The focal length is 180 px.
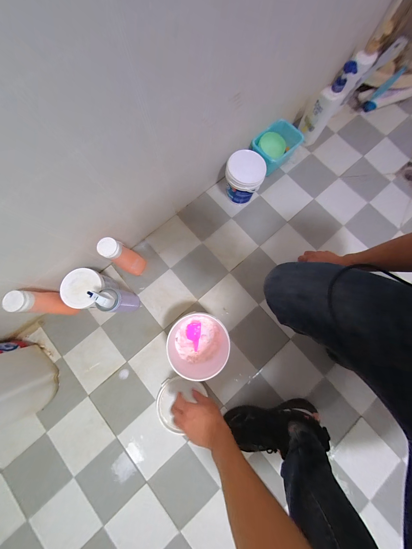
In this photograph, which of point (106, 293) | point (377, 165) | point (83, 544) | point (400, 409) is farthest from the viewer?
point (377, 165)

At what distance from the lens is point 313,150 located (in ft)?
2.57

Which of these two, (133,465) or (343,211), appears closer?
(133,465)

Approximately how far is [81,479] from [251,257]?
2.805ft

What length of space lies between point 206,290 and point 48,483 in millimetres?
728

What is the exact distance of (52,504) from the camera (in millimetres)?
522

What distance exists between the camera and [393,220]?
27.97 inches

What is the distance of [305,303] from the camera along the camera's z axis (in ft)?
1.25

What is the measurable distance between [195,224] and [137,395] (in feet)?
2.03

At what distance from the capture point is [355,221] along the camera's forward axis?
71.5 centimetres

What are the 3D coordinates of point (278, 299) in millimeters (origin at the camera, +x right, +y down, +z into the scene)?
(163, 57, 414)

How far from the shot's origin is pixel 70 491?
20.75 inches

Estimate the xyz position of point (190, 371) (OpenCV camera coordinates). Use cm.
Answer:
(-4.1, 25.4, 47.9)

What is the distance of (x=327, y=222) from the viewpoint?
28.66 inches

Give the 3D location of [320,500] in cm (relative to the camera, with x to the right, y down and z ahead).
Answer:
(19.7, 39.1, 31.7)

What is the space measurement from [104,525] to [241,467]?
0.55 metres

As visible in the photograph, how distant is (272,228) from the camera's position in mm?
718

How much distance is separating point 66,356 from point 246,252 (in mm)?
709

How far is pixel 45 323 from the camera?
24.93 inches

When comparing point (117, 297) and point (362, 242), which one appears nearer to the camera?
point (117, 297)

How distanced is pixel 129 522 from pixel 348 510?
584 mm

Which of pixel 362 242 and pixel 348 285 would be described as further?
pixel 362 242

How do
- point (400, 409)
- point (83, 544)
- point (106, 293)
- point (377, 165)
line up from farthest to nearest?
point (377, 165)
point (83, 544)
point (106, 293)
point (400, 409)
